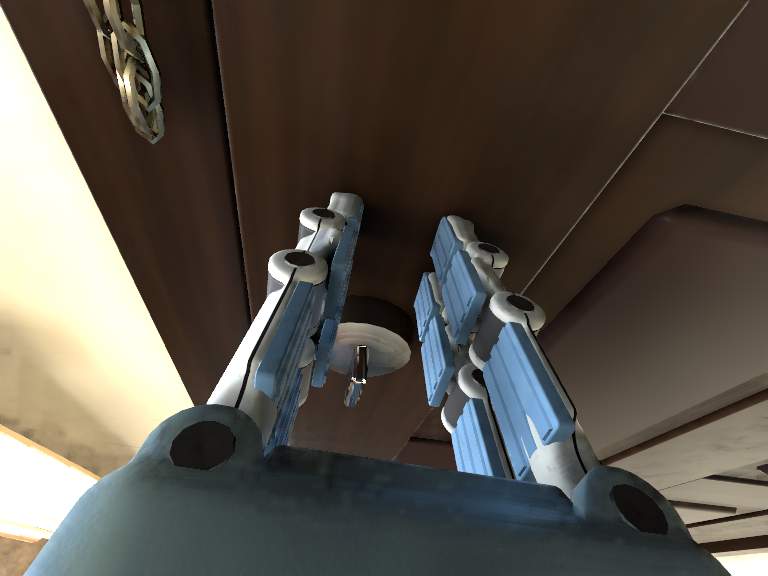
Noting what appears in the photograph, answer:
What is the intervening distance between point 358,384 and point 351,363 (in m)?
0.016

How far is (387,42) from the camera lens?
0.107 meters

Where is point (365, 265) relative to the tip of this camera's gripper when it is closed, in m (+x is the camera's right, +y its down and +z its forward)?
(-0.012, -0.007, 0.030)

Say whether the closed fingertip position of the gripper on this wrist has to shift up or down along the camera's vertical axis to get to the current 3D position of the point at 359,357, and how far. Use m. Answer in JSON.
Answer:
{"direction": "down", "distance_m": 0.039}

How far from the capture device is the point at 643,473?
405 mm

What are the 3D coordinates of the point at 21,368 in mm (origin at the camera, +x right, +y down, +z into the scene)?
(-353, 78, 364)

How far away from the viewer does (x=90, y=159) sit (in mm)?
155

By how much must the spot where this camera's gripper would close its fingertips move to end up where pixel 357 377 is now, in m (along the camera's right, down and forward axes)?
(-0.016, 0.047, 0.033)

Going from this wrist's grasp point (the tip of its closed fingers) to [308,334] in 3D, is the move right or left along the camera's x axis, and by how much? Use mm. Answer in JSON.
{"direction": "left", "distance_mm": 22}

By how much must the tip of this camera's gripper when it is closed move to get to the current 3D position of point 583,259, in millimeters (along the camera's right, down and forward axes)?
(91, -9, 27)

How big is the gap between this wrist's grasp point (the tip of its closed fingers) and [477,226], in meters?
0.043

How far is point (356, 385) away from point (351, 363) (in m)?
0.015

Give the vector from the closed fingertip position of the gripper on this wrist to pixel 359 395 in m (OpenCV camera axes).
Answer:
(-0.016, 0.059, 0.044)

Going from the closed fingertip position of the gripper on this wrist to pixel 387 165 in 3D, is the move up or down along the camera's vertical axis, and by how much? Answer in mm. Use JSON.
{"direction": "up", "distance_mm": 41}

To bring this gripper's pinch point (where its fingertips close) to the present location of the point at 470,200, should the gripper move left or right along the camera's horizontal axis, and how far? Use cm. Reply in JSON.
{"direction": "right", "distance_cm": 3.1}

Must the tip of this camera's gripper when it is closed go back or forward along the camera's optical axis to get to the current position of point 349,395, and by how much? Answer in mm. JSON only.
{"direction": "forward", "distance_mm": 44}

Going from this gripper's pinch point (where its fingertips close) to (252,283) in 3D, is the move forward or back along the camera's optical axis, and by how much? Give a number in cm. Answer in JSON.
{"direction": "forward", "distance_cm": 4.4}

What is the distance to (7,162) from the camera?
18.0cm

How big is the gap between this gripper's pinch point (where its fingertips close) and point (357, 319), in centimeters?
4.7

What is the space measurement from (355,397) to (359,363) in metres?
0.021
